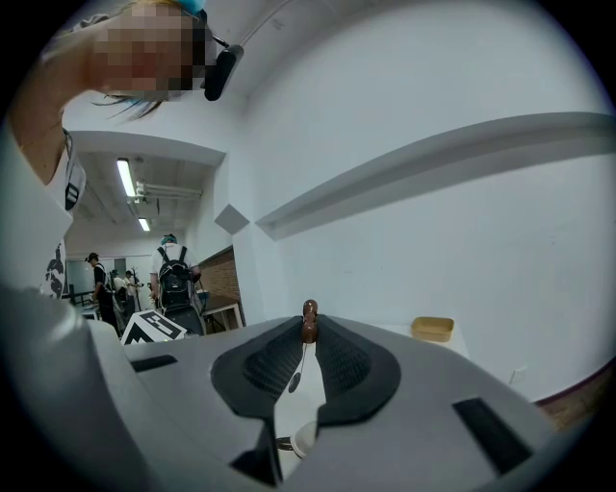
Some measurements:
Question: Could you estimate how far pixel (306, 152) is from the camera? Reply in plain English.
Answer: Roughly 725 mm from the viewpoint.

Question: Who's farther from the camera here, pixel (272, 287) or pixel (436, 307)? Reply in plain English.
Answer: Pixel (272, 287) lies farther out.

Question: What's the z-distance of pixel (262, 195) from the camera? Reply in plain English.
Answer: Maybe 992 mm.

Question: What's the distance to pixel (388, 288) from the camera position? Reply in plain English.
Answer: 627 mm from the camera.

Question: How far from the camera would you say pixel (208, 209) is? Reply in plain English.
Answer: Approximately 2260 mm.

